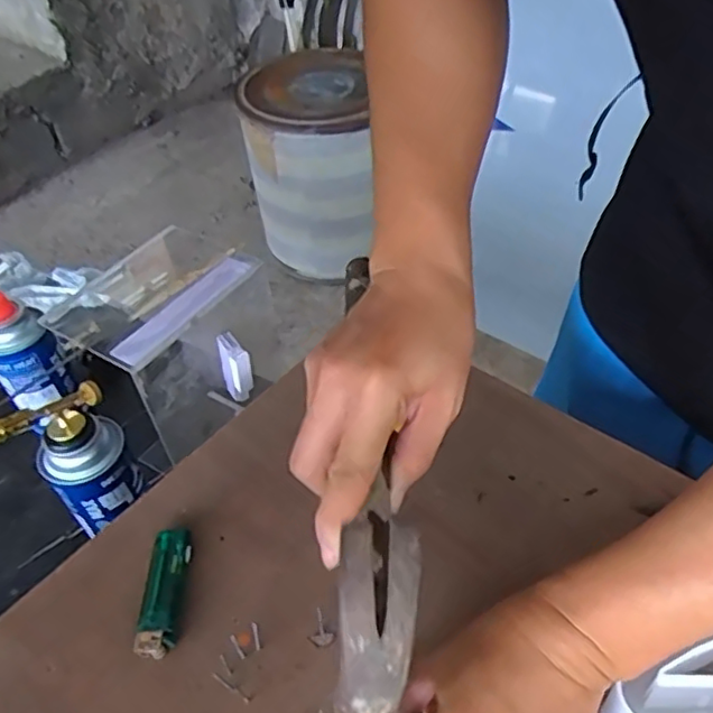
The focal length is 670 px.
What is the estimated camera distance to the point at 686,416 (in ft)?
1.803

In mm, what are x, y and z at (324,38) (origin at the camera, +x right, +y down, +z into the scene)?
(-90, -946, 2074)

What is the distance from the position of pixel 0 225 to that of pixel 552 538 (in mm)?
2190

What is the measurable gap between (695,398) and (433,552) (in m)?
0.265

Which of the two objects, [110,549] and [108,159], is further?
[108,159]

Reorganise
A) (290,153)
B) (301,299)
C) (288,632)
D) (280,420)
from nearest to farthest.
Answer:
(288,632), (280,420), (290,153), (301,299)

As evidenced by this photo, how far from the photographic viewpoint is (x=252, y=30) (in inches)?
97.25

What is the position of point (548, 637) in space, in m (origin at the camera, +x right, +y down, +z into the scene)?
(0.090, 0.132, 0.300)

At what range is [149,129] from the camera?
2.453 meters

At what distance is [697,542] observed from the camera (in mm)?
285

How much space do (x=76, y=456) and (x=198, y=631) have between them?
19.7 cm

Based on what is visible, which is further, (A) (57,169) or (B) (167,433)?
(A) (57,169)

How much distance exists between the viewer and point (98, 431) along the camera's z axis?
21.35 inches

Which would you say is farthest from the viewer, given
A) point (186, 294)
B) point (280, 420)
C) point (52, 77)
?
point (52, 77)

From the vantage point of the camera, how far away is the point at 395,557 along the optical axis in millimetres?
260

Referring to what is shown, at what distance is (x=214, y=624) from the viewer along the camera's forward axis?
40.4cm

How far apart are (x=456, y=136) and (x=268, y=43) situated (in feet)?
7.542

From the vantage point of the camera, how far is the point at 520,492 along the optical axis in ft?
1.504

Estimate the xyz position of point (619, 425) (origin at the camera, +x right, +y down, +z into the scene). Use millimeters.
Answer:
(249, 66, 616)

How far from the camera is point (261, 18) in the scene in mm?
2445

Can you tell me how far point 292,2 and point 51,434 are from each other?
1670mm

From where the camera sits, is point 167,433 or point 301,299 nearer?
point 167,433

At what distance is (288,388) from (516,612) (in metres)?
0.270
